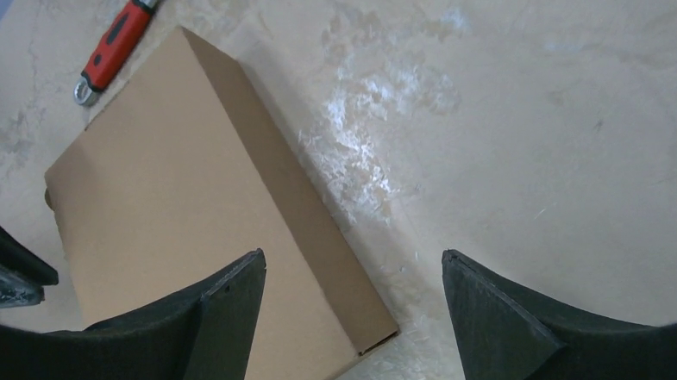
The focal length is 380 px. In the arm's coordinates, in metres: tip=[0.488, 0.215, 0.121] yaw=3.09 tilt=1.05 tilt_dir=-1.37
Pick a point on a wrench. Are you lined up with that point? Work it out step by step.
Wrench: at (116, 37)
Where the gripper would land, going straight down: (417, 249)
Error right in the image: about -0.305 m
Error up in the image: about 0.215 m
Image right, in the arm's axes = (cos(yaw), sin(yaw)) = (cos(3.09), sin(3.09)) = (-0.999, 0.052)
Image up, in the arm's axes = (-sin(yaw), cos(yaw)) = (-0.052, -0.999)
Move = error right * image right + error up * image up = -0.305 * (-0.999, 0.052) + 0.215 * (-0.052, -0.999) = (0.294, -0.231) m
New position = tip + move = (0.488, 0.215) + (0.294, -0.231) = (0.782, -0.016) m
Distance to move = sqrt(0.294^2 + (-0.231)^2) = 0.374 m
Lined up (within 0.02 m)? 0.374 >= 0.02, so no
